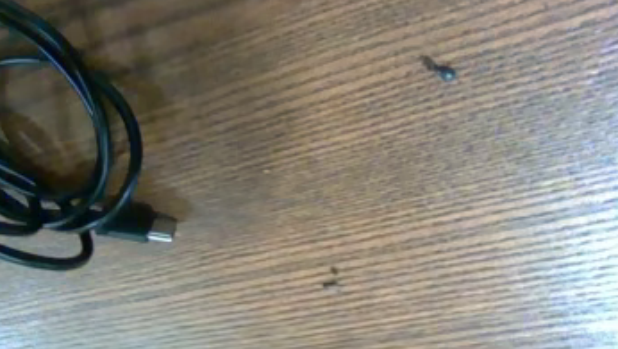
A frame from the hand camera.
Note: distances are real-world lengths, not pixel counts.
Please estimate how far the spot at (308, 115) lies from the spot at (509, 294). 7.0 cm
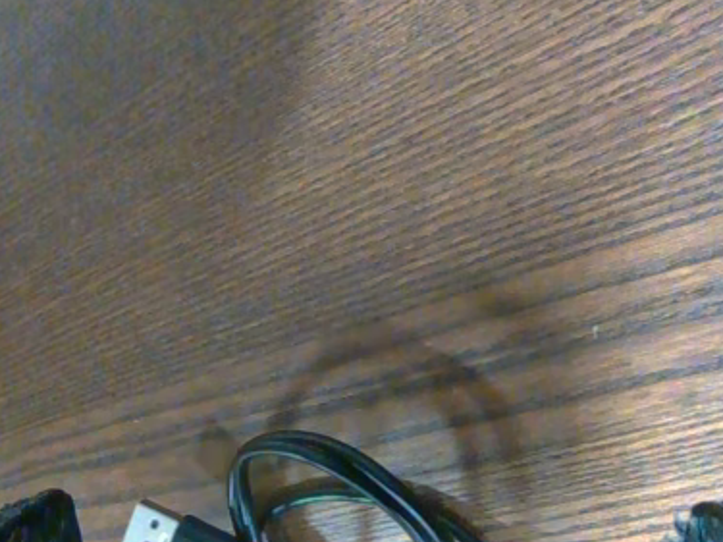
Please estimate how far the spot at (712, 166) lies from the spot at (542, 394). 5.4 cm
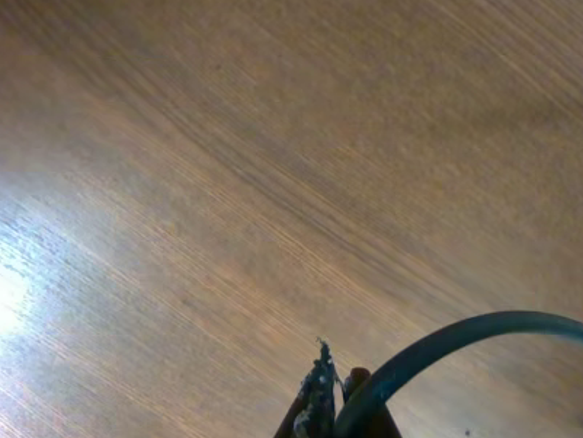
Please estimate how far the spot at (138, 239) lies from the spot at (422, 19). 24.6 cm
